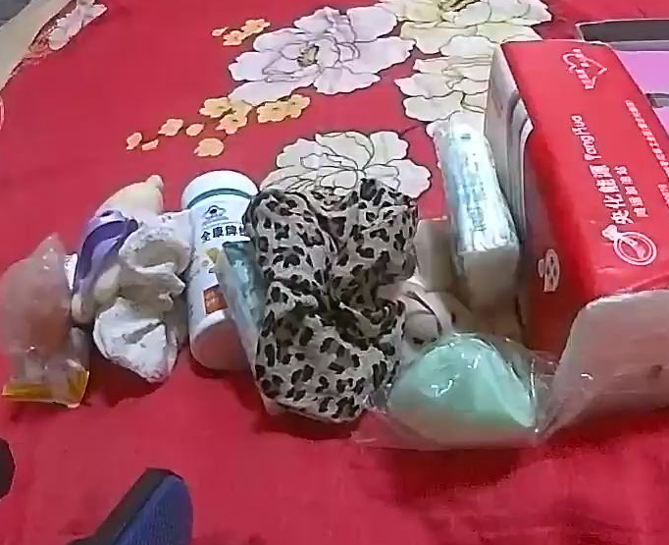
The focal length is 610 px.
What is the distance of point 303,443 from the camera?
0.811 ft

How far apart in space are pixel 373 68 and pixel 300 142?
10.4cm

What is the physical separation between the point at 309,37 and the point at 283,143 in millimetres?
163

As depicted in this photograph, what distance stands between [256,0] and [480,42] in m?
0.265

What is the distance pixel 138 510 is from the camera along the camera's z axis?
0.100m

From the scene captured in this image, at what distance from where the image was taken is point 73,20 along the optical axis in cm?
69.9

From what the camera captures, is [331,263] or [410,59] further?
[410,59]

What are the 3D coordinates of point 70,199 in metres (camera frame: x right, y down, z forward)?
(-0.204, -0.056, 0.429)

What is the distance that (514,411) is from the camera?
0.201 m

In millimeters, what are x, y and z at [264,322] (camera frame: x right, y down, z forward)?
(-27, 19, 230)

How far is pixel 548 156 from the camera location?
235mm

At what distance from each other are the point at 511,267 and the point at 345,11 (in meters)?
0.388

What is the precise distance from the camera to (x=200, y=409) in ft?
0.901

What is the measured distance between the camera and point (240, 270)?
26.5cm

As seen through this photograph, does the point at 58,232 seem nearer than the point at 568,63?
No

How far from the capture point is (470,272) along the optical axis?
24.8 centimetres

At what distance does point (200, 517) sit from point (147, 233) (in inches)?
5.26

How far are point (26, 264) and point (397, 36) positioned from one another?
350 mm

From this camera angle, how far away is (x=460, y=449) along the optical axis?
0.751ft

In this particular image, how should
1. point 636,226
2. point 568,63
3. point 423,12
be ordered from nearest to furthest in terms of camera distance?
point 636,226
point 568,63
point 423,12

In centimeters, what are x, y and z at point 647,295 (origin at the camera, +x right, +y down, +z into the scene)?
(10.5, 0.7, 18.3)

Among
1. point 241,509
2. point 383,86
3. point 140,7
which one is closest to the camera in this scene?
point 241,509

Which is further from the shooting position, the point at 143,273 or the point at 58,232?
the point at 58,232
